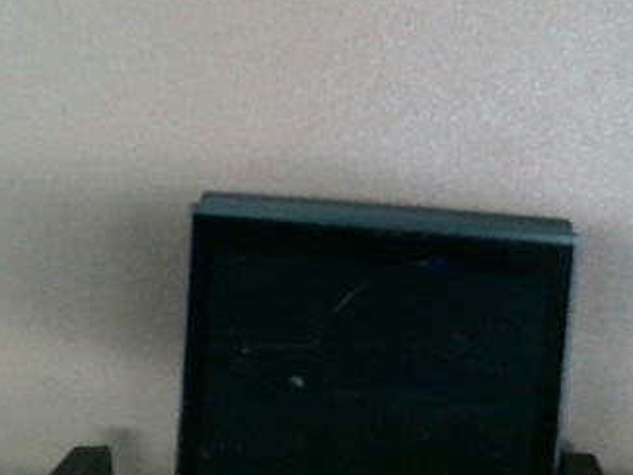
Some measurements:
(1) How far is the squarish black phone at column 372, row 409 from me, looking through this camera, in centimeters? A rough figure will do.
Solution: Roughly 14 centimeters from the viewpoint.
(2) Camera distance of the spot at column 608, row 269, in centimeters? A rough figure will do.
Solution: 15 centimeters, roughly.
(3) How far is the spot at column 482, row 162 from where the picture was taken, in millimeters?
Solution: The spot at column 482, row 162 sits about 148 millimeters away.
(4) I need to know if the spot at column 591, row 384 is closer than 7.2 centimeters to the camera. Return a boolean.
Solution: false
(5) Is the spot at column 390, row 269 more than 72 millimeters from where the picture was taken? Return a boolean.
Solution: true
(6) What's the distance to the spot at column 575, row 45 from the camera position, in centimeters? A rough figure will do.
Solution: It's roughly 14 centimeters from the lens.
